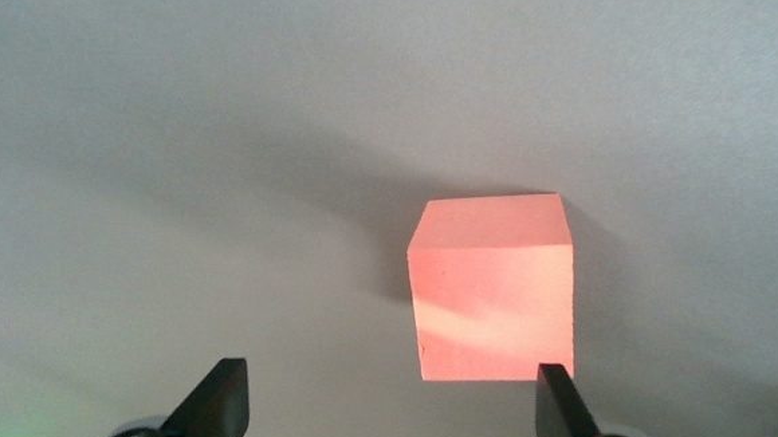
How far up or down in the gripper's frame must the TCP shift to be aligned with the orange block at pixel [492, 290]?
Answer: up 2.3 cm
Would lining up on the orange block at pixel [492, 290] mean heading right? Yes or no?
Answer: yes
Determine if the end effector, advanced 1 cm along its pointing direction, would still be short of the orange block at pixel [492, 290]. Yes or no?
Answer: yes
